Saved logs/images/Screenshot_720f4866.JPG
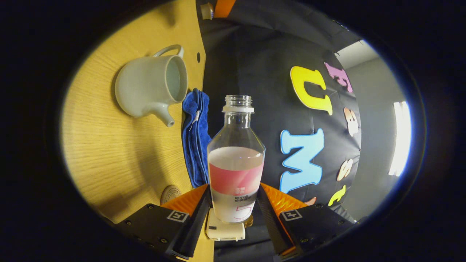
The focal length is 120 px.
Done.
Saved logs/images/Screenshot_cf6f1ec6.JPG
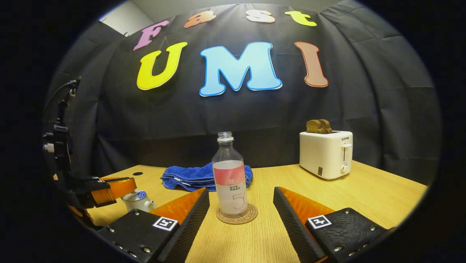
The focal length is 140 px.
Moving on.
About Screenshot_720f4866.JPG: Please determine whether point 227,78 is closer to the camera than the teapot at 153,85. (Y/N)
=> N.
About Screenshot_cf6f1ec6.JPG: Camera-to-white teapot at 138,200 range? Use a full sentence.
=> From where the picture was taken, the white teapot at 138,200 is about 19.2 cm away.
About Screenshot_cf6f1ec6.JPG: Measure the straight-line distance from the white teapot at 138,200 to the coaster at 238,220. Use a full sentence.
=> Between the white teapot at 138,200 and the coaster at 238,220, the distance is 21.8 cm.
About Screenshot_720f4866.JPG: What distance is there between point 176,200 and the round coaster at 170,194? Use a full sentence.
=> As the crow flies, point 176,200 to the round coaster at 170,194 is 13.9 cm.
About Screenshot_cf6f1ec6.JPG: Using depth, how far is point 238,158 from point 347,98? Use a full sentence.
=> Measured in 3D, the distance from point 238,158 to point 347,98 is 69.4 cm.
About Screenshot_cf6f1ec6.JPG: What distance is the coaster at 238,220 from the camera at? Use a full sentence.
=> Measured from the camera, the coaster at 238,220 is 22.6 cm away.
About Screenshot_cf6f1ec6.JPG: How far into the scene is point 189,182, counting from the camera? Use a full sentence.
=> Point 189,182 has a depth from the camera of 39.5 cm.
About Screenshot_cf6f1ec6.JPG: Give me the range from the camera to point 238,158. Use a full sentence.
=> The range from the camera to point 238,158 is 23.4 cm.
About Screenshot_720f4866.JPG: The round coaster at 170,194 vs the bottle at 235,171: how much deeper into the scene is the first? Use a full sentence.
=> Along the optical axis, the round coaster at 170,194 is offset behind the bottle at 235,171 by 9.3 cm.
